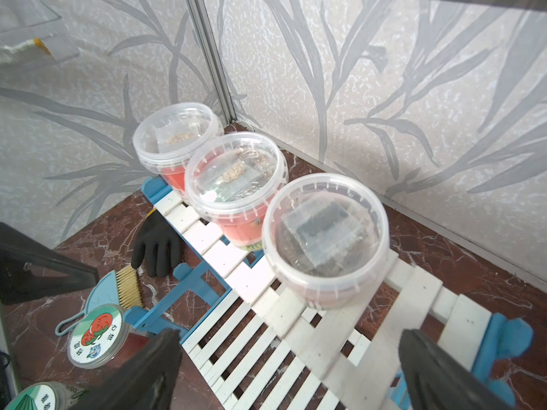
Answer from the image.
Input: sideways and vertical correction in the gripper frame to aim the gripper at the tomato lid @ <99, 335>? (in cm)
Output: Aligning the claw with the tomato lid @ <99, 335> in the tool frame takes 29.2 cm to the left and 23.3 cm down.
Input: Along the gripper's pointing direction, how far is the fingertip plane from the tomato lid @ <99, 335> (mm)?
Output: 168 mm from the fingertips.
